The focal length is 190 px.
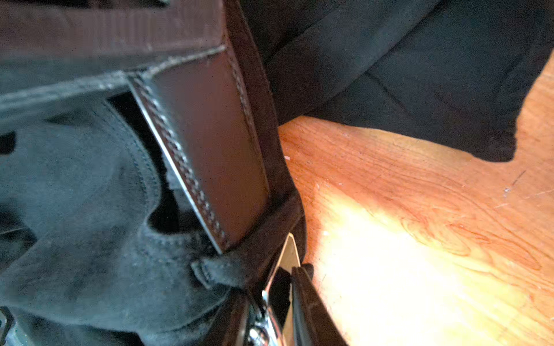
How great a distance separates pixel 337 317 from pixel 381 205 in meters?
0.092

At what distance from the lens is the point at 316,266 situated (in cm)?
16.1

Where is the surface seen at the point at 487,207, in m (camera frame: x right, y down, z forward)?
(0.146, 0.023, 0.131)

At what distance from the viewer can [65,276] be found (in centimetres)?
7.9

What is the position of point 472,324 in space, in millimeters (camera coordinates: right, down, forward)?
(139, 100, 135)

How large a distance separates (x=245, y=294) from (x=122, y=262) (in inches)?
2.00

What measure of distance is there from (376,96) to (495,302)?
0.154m

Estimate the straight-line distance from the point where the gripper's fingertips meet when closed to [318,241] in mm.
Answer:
75

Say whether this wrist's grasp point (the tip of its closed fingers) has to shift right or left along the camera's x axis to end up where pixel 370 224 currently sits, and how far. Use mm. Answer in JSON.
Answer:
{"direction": "right", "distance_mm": 75}

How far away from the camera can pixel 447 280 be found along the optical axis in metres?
0.138

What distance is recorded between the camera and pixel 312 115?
0.160m

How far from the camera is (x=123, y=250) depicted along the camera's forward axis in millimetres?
78

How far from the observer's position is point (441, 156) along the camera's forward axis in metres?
0.138

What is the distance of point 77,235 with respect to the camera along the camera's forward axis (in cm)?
8.4

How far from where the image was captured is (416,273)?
143 mm

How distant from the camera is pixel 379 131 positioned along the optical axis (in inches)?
5.81

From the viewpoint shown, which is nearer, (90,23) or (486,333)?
(90,23)

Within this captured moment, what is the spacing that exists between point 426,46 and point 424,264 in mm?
147

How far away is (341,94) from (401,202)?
0.294 feet

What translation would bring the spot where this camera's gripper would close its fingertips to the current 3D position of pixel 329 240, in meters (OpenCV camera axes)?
(0.046, 0.003, 0.063)

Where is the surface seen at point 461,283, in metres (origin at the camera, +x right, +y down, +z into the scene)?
(0.133, 0.074, 0.136)

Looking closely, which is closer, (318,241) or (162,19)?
(162,19)

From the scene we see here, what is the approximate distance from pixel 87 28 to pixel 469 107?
0.648 ft

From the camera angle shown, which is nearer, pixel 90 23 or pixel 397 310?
pixel 90 23

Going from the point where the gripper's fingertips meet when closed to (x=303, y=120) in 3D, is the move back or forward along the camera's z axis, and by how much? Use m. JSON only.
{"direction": "forward", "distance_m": 0.067}
